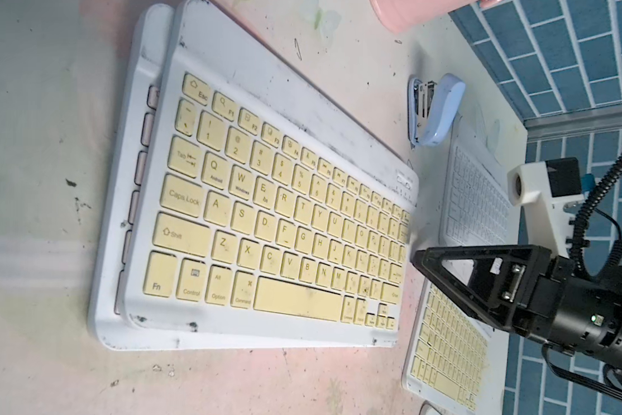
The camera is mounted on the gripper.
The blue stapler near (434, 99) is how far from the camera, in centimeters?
approx. 34.3cm
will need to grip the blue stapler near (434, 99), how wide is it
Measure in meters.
approx. 0.043m
